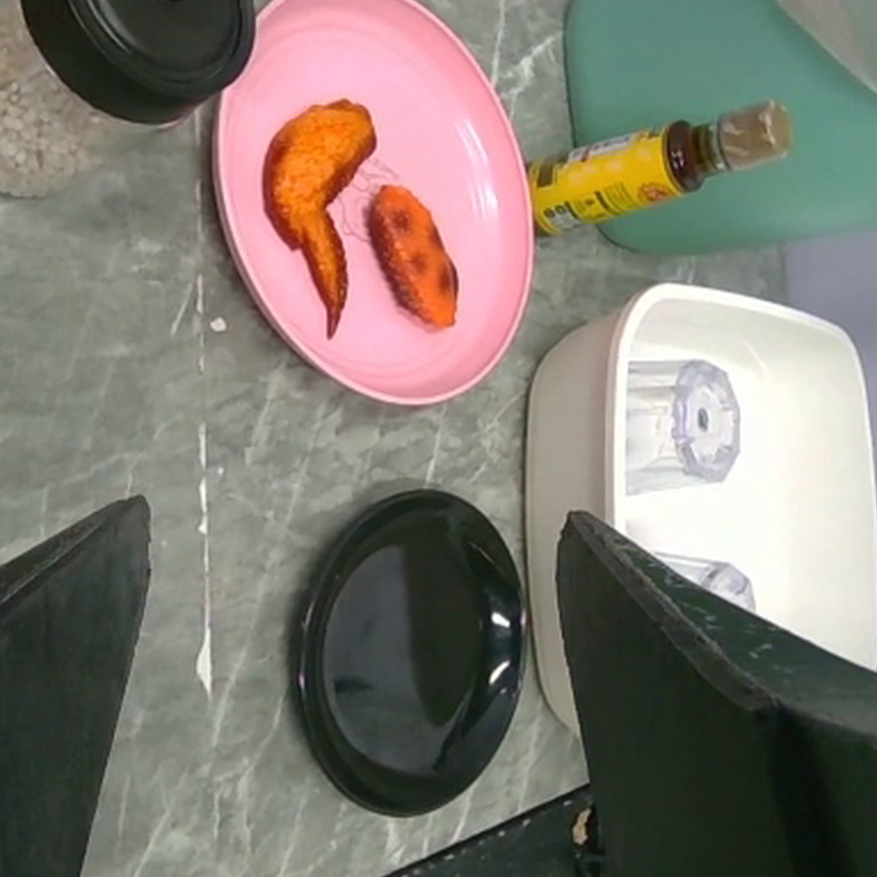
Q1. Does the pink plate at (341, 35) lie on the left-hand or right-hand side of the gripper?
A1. left

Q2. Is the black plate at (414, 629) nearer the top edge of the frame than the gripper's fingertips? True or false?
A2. False

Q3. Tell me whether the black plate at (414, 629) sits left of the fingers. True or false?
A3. False

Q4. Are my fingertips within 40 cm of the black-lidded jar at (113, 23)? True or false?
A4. True

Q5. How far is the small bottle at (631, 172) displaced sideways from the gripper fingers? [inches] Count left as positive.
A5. -5

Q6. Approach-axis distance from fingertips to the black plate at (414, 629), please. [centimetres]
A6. 12

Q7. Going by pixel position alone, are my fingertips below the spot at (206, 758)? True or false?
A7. False

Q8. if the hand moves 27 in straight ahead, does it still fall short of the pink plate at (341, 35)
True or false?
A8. False

